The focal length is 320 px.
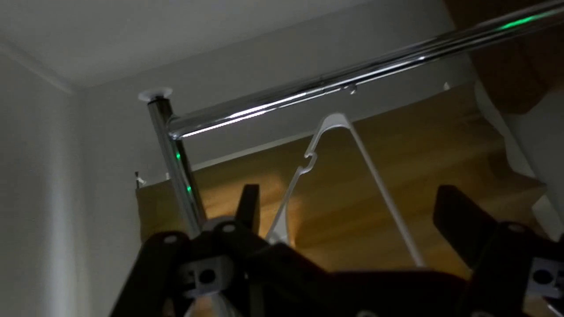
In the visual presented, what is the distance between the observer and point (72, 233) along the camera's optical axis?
1521mm

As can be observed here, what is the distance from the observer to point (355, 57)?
5.285 feet

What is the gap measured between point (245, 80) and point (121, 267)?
1.103m

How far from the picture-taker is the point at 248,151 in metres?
1.487

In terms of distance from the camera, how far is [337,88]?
0.327 m

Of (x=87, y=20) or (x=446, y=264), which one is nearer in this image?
(x=446, y=264)

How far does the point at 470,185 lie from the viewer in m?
1.389

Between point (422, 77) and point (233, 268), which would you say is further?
point (422, 77)

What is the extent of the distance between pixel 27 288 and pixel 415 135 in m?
1.704

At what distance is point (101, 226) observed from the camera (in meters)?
1.630

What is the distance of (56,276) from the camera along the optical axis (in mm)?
1376

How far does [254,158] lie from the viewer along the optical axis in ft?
4.808

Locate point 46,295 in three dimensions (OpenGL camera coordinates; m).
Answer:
(-0.964, -0.550, -1.312)

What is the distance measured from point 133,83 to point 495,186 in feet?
6.136

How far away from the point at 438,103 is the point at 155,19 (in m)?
1.380

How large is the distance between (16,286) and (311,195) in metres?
1.179

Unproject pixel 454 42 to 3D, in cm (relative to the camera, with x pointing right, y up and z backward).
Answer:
(16.5, 11.4, -31.5)

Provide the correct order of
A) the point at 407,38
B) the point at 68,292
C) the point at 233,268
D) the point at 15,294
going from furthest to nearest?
the point at 407,38 → the point at 68,292 → the point at 15,294 → the point at 233,268

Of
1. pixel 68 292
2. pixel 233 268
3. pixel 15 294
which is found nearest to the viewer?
pixel 233 268

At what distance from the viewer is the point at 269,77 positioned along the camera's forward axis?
1663 millimetres

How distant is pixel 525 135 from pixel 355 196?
855mm

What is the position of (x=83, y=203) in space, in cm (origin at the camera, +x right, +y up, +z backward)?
(-102.5, -22.3, -164.4)

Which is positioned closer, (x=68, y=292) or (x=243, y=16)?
(x=68, y=292)
